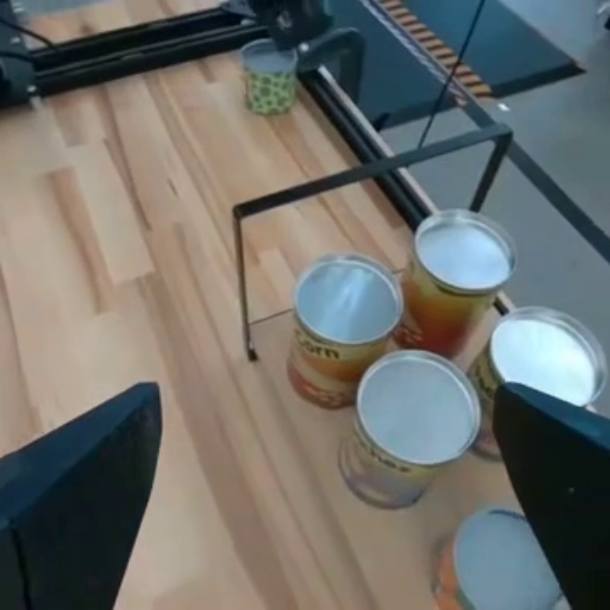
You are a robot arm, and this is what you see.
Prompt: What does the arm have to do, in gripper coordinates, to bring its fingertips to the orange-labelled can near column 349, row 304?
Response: right by 0.029 meters / down by 0.063 meters / forward by 0.226 meters

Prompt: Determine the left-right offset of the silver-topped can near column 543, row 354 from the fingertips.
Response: right by 0.141 meters

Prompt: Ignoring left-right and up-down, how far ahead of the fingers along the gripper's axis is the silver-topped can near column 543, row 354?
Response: 0.201 meters

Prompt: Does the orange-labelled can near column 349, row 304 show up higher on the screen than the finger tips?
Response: yes

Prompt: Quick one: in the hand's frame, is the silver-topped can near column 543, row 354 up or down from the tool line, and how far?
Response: down by 0.085 meters

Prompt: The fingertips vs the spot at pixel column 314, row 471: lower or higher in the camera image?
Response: higher

